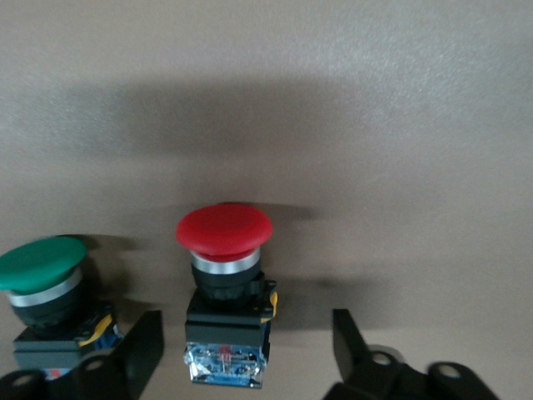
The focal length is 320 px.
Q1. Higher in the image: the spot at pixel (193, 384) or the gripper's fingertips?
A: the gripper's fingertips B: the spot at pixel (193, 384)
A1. A

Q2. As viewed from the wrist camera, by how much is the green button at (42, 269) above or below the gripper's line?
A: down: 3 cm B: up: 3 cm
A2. B

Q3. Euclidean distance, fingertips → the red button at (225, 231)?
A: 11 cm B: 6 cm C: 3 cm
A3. B

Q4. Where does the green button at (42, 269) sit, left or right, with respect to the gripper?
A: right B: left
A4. B

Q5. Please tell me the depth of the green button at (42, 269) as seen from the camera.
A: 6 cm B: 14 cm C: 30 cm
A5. B

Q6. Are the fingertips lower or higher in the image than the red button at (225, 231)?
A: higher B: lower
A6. B

